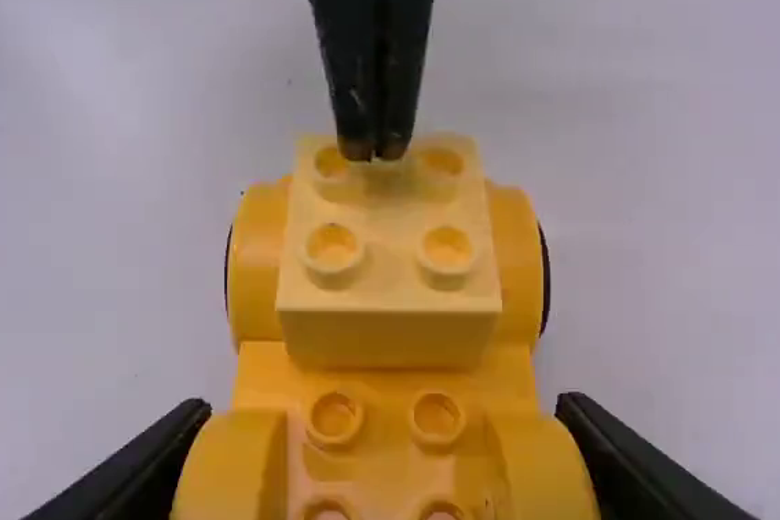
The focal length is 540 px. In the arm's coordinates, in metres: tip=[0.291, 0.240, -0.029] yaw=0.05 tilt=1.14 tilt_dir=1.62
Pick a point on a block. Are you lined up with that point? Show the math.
Block: at (390, 271)
Where the gripper would land, going straight down: (386, 427)
Offset right in the image ≈ 0.001 m
Offset up in the image ≈ 0.013 m
Image right, in the arm's axes = (cos(yaw), sin(yaw)) = (cos(0.05), sin(0.05)) = (0.999, 0.050)
Image up, in the arm's axes = (-sin(yaw), cos(yaw)) = (-0.050, 0.999)
Move = offset right × image right + offset up × image up = 0.001 × (0.999, 0.050) + 0.013 × (-0.050, 0.999) = (0.000, 0.013) m
Target = tip + move = (0.291, 0.240) + (0.000, 0.013) = (0.291, 0.253) m
Distance to move = √(0.000² + 0.013²) = 0.013 m
Lined up (within 0.02 m)? 0.013 < 0.02, so yes
